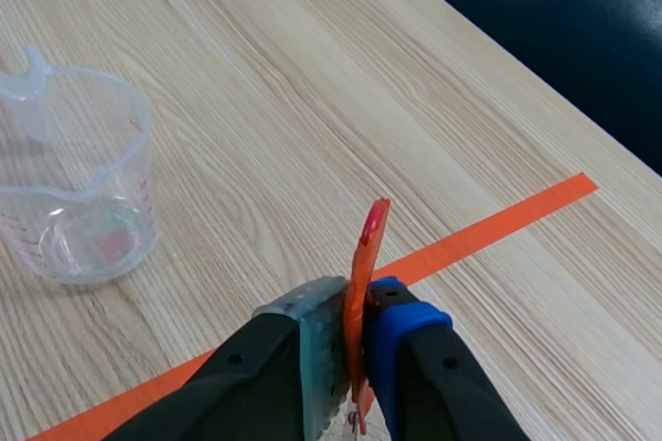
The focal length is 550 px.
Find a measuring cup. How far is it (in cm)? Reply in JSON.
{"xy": [54, 135], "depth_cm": 30.0}
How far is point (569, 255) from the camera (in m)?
0.384
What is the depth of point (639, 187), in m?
0.440
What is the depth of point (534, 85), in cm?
50.0
